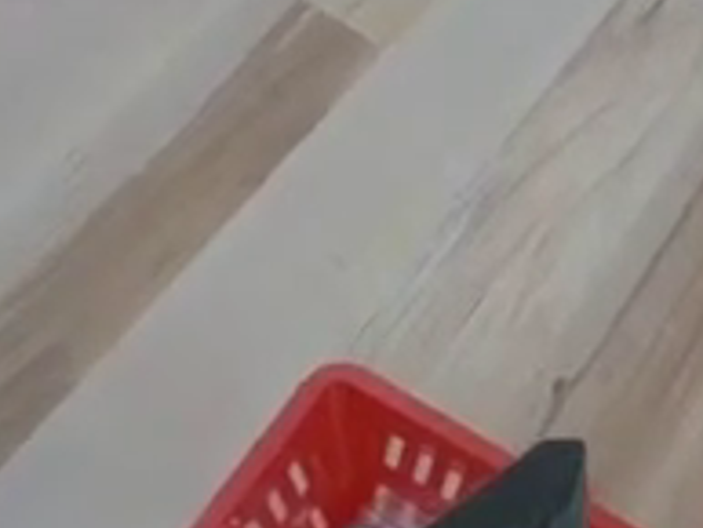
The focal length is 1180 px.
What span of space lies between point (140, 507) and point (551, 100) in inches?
6.19

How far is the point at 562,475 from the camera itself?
94 millimetres

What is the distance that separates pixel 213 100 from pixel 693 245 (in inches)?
5.42

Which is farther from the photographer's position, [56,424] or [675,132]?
[675,132]

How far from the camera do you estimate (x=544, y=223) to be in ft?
1.07

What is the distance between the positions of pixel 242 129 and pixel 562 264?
9.4 cm

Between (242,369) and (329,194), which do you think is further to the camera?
(329,194)

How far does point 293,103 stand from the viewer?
34.4 cm

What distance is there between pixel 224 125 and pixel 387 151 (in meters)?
0.04

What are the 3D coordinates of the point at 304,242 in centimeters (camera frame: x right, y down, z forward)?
(-1.1, -0.6, 32.5)

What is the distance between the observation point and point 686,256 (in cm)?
32.3

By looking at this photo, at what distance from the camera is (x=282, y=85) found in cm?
34.7

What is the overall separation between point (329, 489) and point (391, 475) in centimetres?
1.4

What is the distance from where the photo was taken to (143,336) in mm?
312

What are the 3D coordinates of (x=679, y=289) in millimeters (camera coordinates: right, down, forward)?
(89, 7, 318)

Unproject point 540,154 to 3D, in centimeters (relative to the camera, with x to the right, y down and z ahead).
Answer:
(5.4, -3.1, 33.8)

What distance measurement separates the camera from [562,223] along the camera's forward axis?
0.33 meters

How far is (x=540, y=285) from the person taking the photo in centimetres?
31.9

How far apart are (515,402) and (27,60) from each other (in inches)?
6.28

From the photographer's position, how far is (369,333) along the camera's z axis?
1.025 feet
